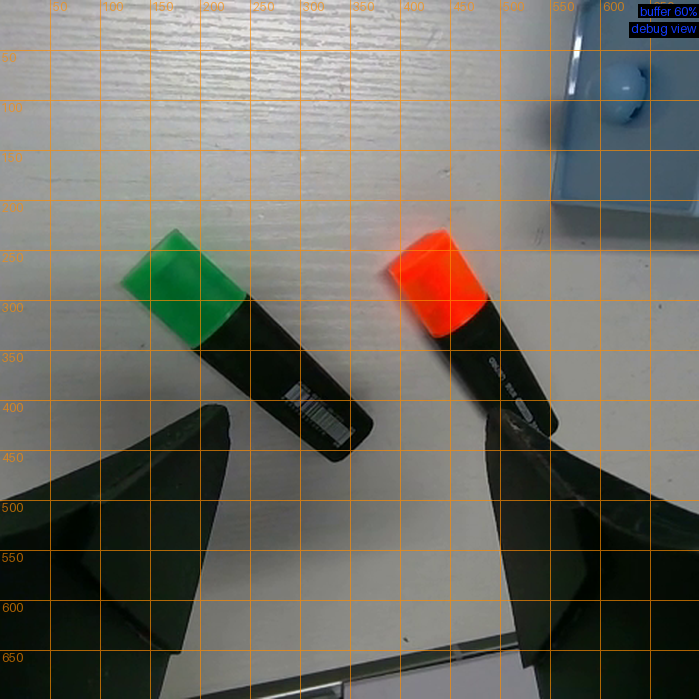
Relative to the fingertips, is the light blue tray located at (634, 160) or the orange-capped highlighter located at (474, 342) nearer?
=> the orange-capped highlighter
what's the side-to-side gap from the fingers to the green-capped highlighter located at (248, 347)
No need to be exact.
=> left: 4 cm
